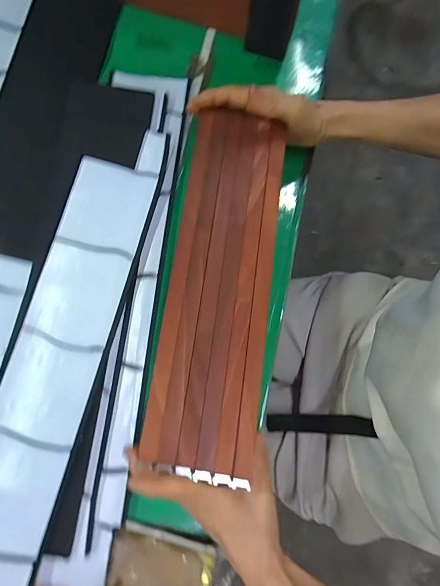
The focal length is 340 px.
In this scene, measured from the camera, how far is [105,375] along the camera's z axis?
34.6cm

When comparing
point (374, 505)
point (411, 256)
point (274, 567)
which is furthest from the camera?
point (411, 256)

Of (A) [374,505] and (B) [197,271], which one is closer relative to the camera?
(B) [197,271]

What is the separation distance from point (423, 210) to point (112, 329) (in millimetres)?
1052

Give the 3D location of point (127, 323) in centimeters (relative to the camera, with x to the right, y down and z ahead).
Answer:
(-9.7, 3.3, 35.8)

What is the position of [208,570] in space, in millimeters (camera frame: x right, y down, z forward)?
(-11, 266, 322)

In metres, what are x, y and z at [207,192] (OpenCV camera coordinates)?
(-0.011, -0.094, 0.318)

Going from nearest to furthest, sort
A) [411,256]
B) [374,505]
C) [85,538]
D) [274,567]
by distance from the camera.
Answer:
[274,567] < [85,538] < [374,505] < [411,256]

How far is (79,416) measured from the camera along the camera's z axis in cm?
33.3

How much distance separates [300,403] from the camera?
459mm

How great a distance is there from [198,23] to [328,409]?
525mm

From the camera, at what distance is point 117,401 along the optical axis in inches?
13.66

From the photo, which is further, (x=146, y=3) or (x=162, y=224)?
(x=146, y=3)

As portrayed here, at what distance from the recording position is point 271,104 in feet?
1.051

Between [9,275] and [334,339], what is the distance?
0.399 metres

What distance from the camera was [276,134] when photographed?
0.350m

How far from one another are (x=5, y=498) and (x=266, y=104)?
444 millimetres

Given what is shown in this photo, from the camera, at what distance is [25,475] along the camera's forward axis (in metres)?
0.319

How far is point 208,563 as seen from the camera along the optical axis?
1.059 ft

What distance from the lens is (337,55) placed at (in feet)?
3.821

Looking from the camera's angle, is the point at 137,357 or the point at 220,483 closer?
the point at 220,483

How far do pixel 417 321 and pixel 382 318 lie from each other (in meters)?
0.093

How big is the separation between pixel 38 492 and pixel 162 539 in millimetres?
126
